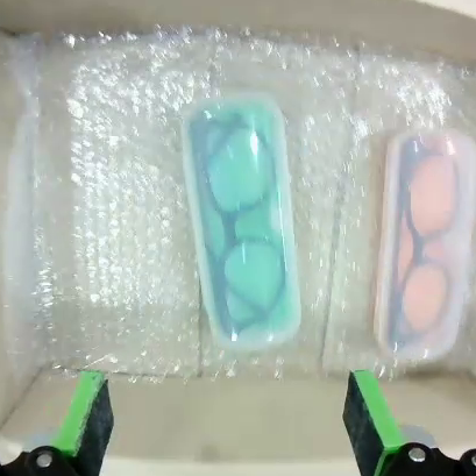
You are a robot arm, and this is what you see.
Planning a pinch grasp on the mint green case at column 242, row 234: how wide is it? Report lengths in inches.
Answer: Just about 2.5 inches.
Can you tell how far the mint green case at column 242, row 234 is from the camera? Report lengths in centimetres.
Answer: Roughly 25.7 centimetres from the viewpoint.
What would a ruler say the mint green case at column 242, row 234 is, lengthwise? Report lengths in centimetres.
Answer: It comes to about 16.9 centimetres.
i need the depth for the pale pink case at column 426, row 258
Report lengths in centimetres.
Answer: Roughly 26.7 centimetres.
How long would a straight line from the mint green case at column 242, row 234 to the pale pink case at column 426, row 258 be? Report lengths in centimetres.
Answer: I get 12.3 centimetres.
